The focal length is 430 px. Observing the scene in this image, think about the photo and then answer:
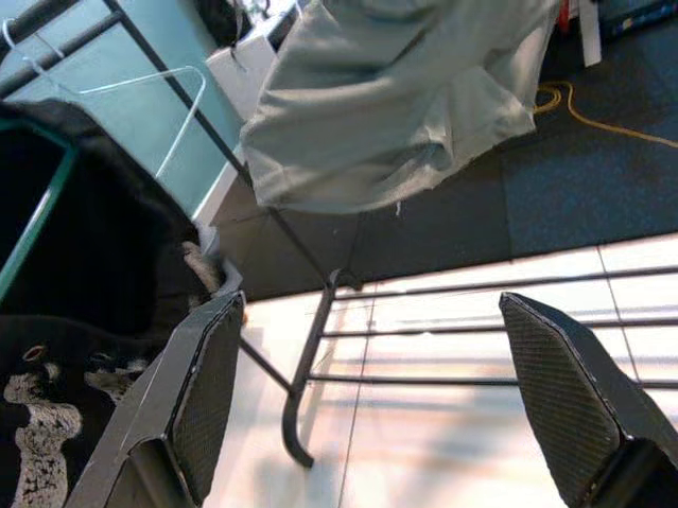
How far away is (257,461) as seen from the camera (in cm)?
87.2

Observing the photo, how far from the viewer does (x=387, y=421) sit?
81.7 centimetres

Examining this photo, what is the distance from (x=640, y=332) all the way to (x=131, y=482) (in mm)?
844

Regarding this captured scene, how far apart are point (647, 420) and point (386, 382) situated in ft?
2.64

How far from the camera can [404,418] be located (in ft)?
2.65

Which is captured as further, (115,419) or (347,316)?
(347,316)

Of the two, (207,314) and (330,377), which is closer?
(207,314)

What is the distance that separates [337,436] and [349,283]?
1.251 ft

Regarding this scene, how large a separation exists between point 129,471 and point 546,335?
0.08 metres

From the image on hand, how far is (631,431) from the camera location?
6.7 centimetres

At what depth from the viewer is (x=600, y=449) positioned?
0.07m

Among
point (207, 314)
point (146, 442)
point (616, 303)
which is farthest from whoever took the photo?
point (616, 303)

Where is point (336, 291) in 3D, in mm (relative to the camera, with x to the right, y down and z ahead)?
(-6, 93, 1109)

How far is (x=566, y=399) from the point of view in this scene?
8.2 cm

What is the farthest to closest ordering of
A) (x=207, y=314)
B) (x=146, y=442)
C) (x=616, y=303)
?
1. (x=616, y=303)
2. (x=207, y=314)
3. (x=146, y=442)

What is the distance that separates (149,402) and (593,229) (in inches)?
38.52

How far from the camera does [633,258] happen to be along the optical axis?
803 mm

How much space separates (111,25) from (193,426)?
0.66m

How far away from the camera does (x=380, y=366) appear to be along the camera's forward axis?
2.942 ft

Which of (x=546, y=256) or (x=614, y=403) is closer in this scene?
(x=614, y=403)

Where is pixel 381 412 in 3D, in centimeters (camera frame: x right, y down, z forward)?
(8.2, 30.5, 83.4)

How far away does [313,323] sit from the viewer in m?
0.96

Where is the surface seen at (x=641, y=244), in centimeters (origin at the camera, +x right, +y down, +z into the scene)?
(57.7, -1.8, 81.4)
